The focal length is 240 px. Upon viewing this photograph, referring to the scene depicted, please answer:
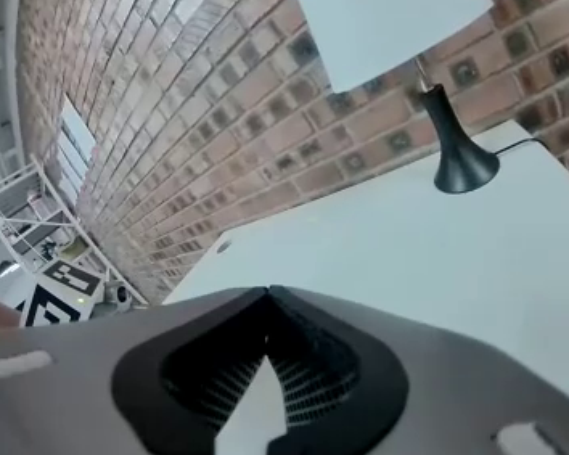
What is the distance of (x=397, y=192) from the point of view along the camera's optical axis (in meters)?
0.39

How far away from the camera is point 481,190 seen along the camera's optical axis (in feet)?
0.88

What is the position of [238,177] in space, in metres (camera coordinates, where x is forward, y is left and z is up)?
(0.636, 0.123, 0.132)

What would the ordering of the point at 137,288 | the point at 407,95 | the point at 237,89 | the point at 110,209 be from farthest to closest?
the point at 137,288, the point at 110,209, the point at 237,89, the point at 407,95

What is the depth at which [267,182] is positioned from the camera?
60.3 centimetres

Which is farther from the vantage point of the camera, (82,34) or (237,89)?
(82,34)

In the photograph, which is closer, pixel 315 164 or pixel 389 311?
pixel 389 311

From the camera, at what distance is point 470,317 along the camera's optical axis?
0.18 m

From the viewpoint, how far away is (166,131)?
62.9 centimetres

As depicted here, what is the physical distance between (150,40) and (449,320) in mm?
777

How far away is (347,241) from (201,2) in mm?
552

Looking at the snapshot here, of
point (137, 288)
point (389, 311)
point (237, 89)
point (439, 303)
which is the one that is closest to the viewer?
point (439, 303)

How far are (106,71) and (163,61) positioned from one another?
12.06 inches

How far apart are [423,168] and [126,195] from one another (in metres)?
1.17

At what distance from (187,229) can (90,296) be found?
77.8 cm

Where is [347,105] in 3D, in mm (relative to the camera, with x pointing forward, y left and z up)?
(403, -121, 220)

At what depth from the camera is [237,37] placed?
0.38 meters

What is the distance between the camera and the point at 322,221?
0.48 meters

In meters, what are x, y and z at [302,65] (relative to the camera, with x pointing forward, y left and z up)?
(0.380, -0.039, 0.294)

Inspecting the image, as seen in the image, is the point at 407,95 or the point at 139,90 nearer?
the point at 407,95

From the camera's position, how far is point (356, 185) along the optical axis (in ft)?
1.66

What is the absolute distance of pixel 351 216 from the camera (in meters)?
0.43

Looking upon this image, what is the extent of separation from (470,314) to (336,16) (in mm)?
304
